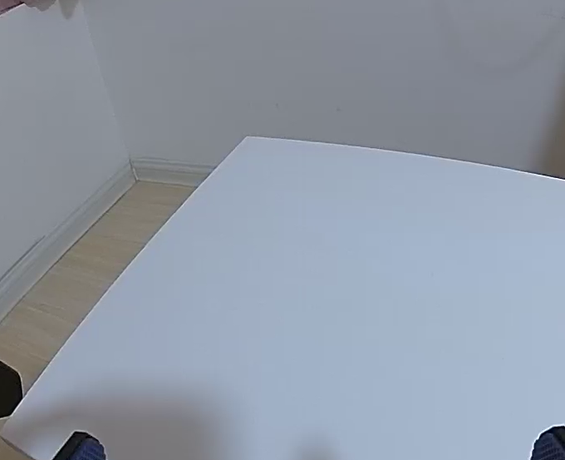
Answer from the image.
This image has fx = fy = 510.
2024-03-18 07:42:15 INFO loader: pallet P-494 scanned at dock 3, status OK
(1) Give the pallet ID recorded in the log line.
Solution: P-494
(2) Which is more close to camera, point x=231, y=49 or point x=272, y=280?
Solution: point x=272, y=280
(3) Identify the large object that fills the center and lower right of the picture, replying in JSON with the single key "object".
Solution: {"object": "white tabletop"}
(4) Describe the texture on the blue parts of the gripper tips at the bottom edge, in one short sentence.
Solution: The blue parts of the gripper tips have a ridged texture.
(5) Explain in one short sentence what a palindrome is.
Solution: A palindrome is a word or phrase that reads the same forwards and backwards.
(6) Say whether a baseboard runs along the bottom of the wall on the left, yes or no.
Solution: Yes, it does.
